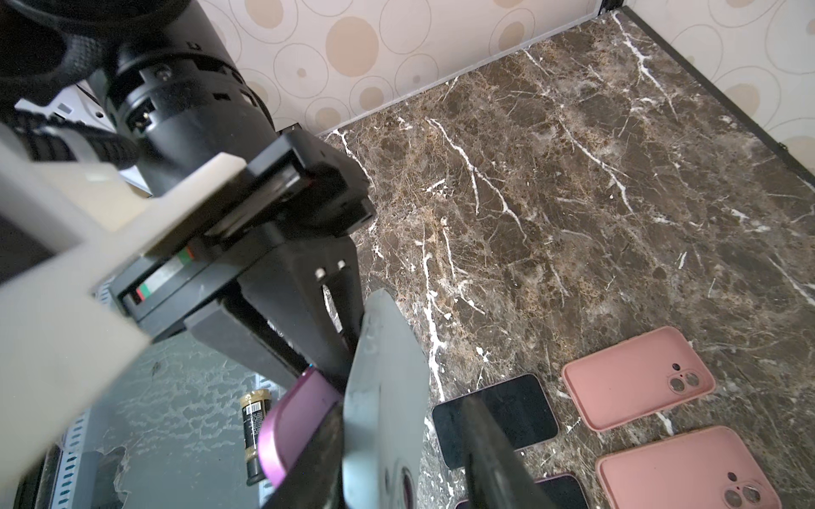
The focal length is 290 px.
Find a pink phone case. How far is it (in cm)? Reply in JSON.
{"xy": [626, 382], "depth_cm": 34.7}
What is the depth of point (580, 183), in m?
0.456
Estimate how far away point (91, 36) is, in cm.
9.0
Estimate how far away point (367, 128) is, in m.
0.606
